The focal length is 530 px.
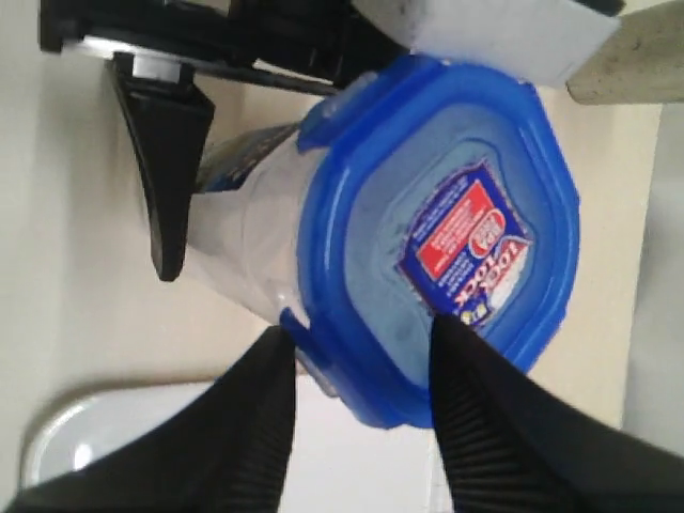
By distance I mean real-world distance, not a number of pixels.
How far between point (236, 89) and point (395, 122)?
0.174 metres

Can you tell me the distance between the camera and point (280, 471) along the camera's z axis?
10.2 cm

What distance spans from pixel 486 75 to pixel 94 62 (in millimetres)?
178

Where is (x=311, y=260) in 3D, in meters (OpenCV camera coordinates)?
(-0.006, 0.005, 0.107)

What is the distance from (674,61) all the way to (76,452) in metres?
0.439

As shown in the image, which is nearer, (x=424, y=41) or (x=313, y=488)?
(x=424, y=41)

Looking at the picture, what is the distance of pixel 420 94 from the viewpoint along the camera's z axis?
115mm

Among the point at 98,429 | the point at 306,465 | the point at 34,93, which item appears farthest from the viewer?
the point at 306,465

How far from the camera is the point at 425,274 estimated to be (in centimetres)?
12.3

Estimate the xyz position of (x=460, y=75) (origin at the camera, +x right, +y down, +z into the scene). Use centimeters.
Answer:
(2.7, -3.6, 11.8)

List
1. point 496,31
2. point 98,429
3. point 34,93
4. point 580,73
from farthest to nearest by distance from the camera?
point 580,73 → point 98,429 → point 34,93 → point 496,31

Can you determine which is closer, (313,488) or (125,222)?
(125,222)

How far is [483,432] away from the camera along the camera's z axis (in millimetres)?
80

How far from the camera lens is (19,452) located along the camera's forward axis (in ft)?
0.767

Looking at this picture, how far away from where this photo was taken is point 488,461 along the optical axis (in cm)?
7.7

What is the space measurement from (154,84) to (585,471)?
5.74 inches

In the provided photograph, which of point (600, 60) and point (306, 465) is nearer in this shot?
point (306, 465)

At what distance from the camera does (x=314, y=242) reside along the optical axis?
107 millimetres

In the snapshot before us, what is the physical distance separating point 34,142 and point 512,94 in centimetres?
19.2

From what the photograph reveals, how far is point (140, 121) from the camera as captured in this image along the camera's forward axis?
15.5 centimetres

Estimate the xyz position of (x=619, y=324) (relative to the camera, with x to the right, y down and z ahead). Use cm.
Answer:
(26.7, 8.6, 50.9)

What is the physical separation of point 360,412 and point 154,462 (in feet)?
0.216

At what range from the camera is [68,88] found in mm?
224
